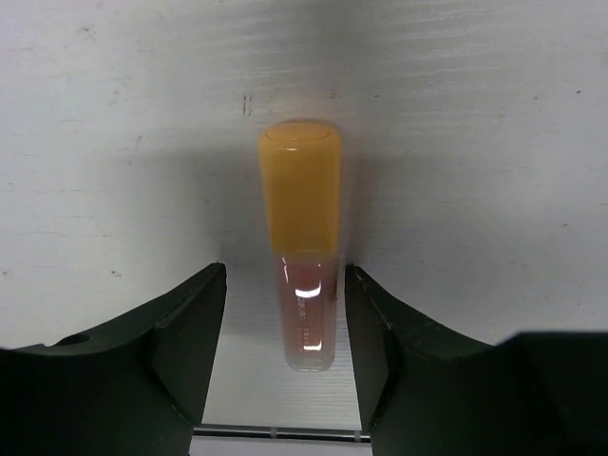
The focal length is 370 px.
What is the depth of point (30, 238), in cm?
15.4
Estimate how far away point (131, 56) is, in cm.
10.7
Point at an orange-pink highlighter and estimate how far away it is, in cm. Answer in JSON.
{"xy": [298, 151], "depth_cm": 10.6}
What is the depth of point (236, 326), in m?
0.177
